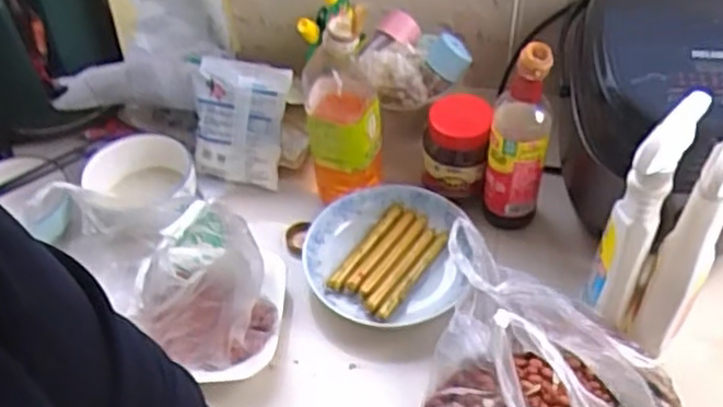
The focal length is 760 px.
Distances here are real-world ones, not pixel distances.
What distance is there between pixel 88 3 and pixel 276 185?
31.9 centimetres

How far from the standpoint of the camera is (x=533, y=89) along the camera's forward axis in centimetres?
74.0

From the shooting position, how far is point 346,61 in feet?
2.610

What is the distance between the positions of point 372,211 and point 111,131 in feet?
1.299

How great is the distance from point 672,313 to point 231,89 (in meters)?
0.535

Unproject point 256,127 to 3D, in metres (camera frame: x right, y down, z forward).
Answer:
(-0.125, -0.091, 0.906)

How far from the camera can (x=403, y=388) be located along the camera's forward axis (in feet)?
2.477

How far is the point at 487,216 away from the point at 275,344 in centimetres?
28.4

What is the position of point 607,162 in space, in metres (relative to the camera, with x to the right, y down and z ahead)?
(0.254, -0.042, 0.783)

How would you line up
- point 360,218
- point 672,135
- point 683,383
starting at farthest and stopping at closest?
1. point 360,218
2. point 683,383
3. point 672,135

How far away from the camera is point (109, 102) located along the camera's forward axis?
0.987 metres

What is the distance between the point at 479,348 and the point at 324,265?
21.1 cm

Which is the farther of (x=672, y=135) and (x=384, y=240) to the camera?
(x=384, y=240)

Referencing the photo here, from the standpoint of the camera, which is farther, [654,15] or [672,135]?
[654,15]

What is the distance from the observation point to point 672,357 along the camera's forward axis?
775 mm

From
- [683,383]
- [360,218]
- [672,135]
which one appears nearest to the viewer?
[672,135]

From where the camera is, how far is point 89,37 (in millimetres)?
940

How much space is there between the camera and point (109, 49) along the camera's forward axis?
94.5cm

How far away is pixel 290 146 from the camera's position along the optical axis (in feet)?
3.154

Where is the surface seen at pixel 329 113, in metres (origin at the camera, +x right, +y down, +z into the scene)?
(-0.034, -0.097, 0.816)

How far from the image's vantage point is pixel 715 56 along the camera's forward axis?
0.707m

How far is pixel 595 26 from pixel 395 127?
10.68 inches

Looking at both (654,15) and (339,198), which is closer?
(654,15)
